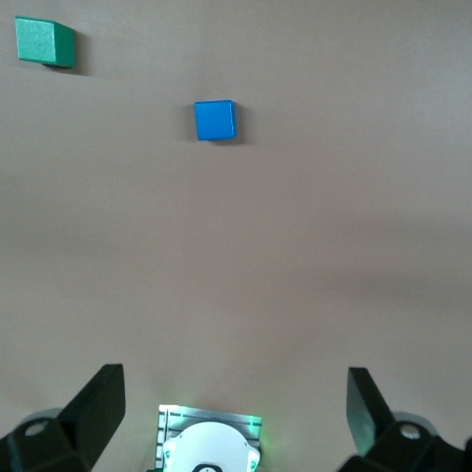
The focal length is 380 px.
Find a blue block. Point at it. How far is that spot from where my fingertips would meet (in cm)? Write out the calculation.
Where the fingertips would meet: at (239, 376), depth: about 16.4 cm
Blue block: at (215, 117), depth: about 50.6 cm
Ahead = object depth - fingertip depth = 50.6 - 16.4 = 34.2 cm
Right of the fingertips: about -5.5 cm
Down from the fingertips: about -21.9 cm
Distance = sqrt(ahead^2 + right^2 + down^2) = sqrt(34.2^2 + (-5.5)^2 + (-21.9)^2) = 41.0 cm
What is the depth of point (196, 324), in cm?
65.5
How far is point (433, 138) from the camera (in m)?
0.555
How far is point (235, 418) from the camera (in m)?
0.719
